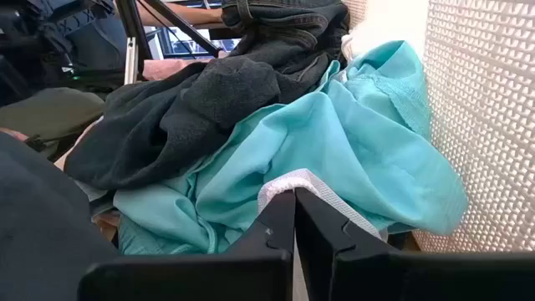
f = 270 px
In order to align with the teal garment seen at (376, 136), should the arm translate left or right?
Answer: right
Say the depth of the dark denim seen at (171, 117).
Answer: around 23.1 cm
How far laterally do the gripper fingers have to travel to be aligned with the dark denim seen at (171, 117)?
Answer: 9.6 cm left
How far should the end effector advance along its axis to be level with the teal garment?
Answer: around 6.5 cm
